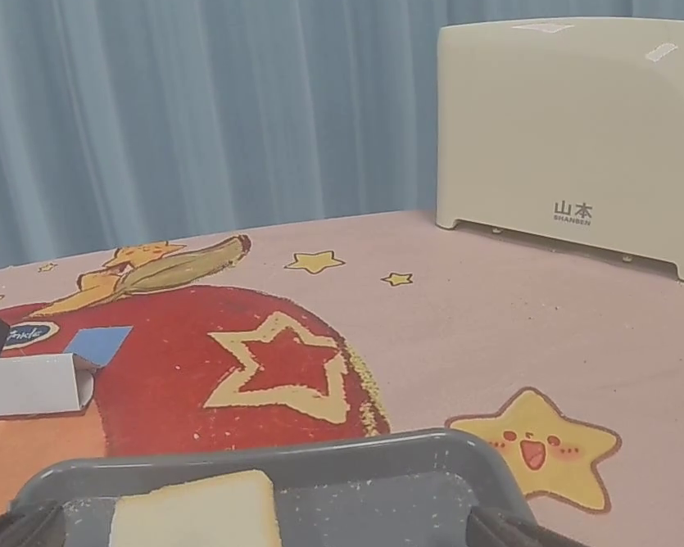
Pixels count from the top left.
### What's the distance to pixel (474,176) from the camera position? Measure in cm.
I'd say 32.0 centimetres.

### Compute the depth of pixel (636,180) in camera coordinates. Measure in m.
Around 0.246 metres.

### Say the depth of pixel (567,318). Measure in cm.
I'd estimate 21.7 centimetres.

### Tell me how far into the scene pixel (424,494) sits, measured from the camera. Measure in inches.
Estimated at 4.7 inches.

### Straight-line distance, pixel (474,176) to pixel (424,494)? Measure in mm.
approx 256 millimetres

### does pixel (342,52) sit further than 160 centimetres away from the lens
No

